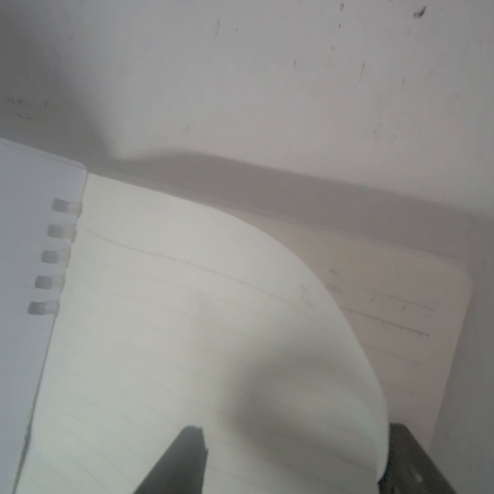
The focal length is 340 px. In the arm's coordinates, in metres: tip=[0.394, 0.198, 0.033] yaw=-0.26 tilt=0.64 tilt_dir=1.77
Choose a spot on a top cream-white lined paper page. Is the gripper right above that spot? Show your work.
Top cream-white lined paper page: at (207, 305)
Where the gripper would land: (286, 409)
Offset right in the picture ≈ -0.025 m
Offset up in the picture ≈ 0.031 m
Picture right, in the arm's axes = (cos(yaw), sin(yaw)) = (cos(-0.26), sin(-0.26)) = (0.966, -0.257)
Picture up, in the arm's axes = (-sin(yaw), cos(yaw)) = (0.257, 0.966)
Move = offset right × picture right + offset up × picture up = -0.025 × (0.966, -0.257) + 0.031 × (0.257, 0.966) = (-0.016, 0.036) m
Goal = tip + move = (0.394, 0.198) + (-0.016, 0.036) = (0.378, 0.234) m
Distance to move = √((-0.016)² + 0.036²) = 0.039 m
Lined up (within 0.02 m)? 0.039 ≥ 0.02, so no
